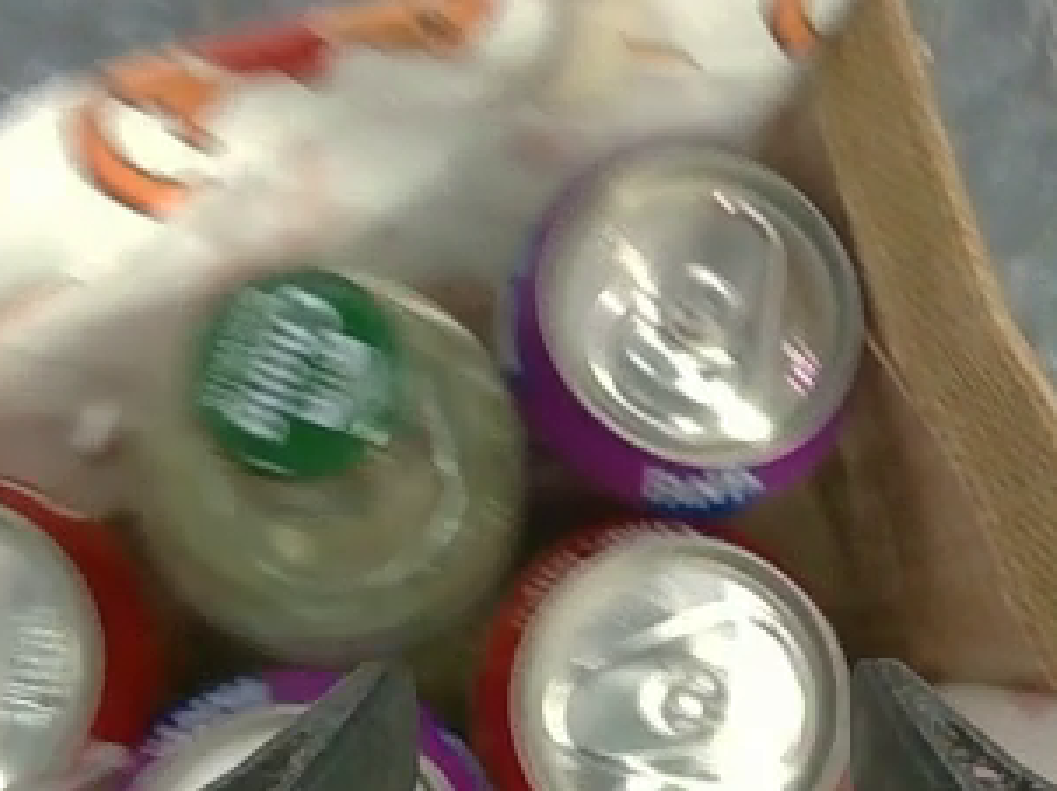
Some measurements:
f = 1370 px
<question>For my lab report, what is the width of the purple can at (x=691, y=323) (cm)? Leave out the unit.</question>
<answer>5.9</answer>
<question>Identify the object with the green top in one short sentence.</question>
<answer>It is a bottle with a green cap.</answer>
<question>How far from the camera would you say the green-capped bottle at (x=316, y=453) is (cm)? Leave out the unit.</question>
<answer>16.3</answer>
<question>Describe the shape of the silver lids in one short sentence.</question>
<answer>The silver lids are round.</answer>
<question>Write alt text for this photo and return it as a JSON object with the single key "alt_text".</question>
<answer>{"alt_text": "Blurry overhead view of drink cans and a bottle packed together beside a brown edge, with the dark tips of a gripper at the bottom."}</answer>
